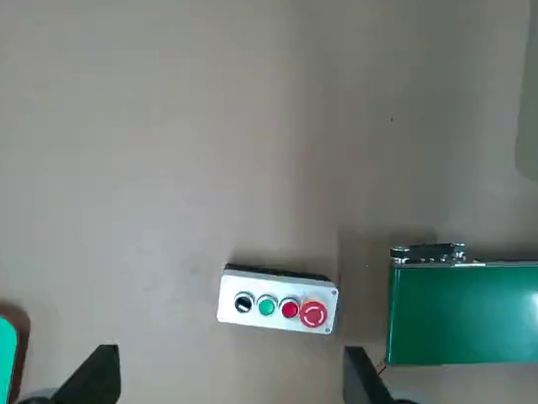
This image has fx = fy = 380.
<question>I need to center on the control box at (x=276, y=302). Shift left or right?</question>
<answer>right</answer>
<question>In the approach direction, what's the distance between the fingertips and the control box at (x=276, y=302) in cm?</question>
<answer>37.8</answer>
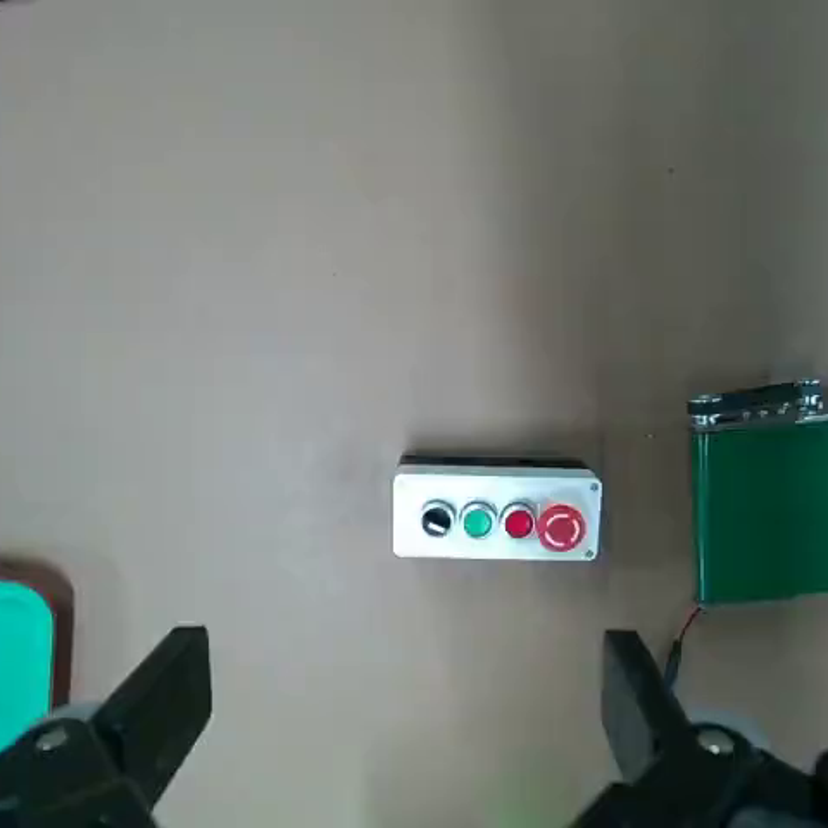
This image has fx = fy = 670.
<question>I need to center on the control box at (x=495, y=513). Shift left or right?</question>
<answer>right</answer>
<question>In the approach direction, what's the distance between the fingertips and the control box at (x=495, y=513) in cm?</question>
<answer>38.4</answer>
